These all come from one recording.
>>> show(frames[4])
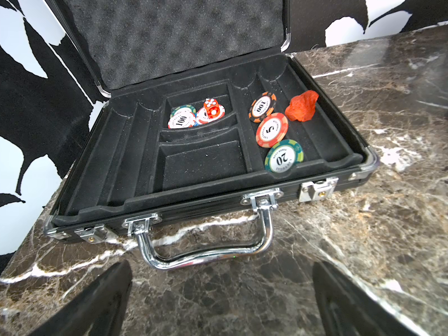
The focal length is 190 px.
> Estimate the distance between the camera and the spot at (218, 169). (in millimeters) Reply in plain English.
Maybe 204 mm.
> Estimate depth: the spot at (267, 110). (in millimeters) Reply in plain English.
Looks like 224 mm.
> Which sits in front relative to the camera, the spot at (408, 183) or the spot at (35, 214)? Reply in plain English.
The spot at (408, 183), it seems.
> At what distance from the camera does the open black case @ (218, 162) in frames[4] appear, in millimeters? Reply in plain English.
It's about 209 mm away.
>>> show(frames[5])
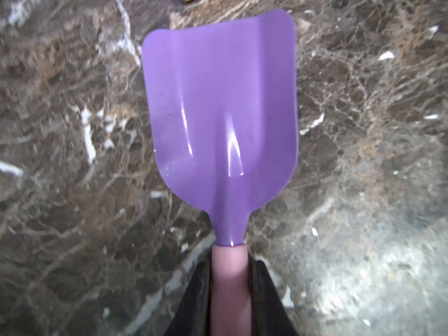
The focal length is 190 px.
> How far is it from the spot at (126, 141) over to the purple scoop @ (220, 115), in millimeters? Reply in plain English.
About 68 mm, straight-line.
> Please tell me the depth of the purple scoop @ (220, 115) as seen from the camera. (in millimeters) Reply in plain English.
It's roughly 102 mm from the lens.
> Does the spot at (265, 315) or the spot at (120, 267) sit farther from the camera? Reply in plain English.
The spot at (120, 267) is further.
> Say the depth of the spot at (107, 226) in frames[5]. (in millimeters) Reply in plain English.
That's 118 mm.
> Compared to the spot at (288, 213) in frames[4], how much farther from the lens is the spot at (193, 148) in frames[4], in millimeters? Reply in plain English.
The spot at (193, 148) in frames[4] is 54 mm farther back.
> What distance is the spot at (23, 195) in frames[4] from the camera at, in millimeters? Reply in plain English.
Close to 253 mm.
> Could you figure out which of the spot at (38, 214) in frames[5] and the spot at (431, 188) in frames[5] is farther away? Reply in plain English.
The spot at (38, 214) in frames[5].
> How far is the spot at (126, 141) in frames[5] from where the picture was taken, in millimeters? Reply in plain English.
It's about 127 mm away.
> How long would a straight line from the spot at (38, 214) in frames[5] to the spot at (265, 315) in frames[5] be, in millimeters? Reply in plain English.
Roughly 150 mm.
